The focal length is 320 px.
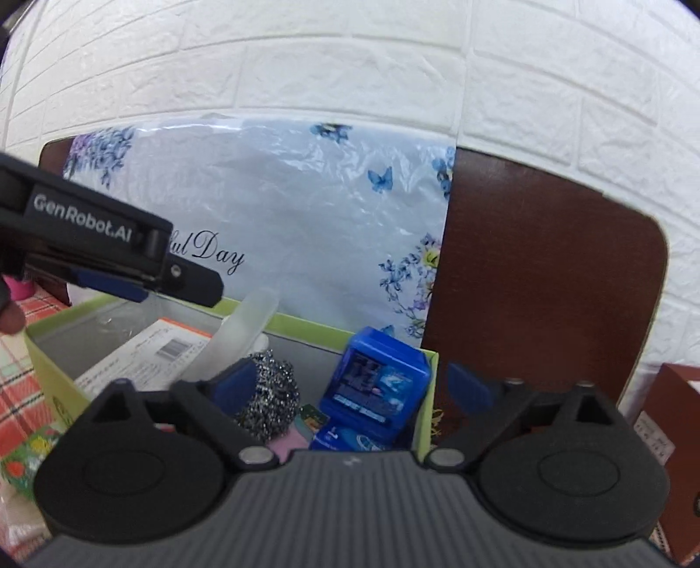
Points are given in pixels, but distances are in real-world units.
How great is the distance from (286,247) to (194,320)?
0.118 m

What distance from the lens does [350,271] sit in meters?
0.239

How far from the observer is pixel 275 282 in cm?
25.6

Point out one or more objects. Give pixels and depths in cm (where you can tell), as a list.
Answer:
- tube [245,328]: 22.8 cm
- green box [306,326]: 24.6 cm
- blue box [385,376]: 17.9 cm
- steel scourer [269,400]: 16.6 cm
- colourful packet [31,450]

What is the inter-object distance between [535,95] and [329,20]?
187 millimetres

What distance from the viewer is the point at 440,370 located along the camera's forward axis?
0.793ft

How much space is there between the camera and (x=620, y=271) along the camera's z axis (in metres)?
0.191

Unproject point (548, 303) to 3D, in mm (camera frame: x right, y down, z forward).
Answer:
(148, 15, 211)

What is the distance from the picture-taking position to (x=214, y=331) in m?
0.272

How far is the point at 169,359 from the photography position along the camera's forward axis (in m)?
0.193

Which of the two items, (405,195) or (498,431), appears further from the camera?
(405,195)

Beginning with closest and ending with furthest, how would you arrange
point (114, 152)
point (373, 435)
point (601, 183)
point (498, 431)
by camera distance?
1. point (498, 431)
2. point (373, 435)
3. point (601, 183)
4. point (114, 152)

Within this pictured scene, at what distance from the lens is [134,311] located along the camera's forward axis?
25.7 centimetres

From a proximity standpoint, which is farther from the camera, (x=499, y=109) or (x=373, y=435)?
(x=499, y=109)

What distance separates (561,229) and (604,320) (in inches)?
3.36

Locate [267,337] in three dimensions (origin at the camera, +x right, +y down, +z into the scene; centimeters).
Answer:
(-6.7, 4.4, 25.7)

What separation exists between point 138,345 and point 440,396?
0.787 feet

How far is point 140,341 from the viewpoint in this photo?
20.6 cm
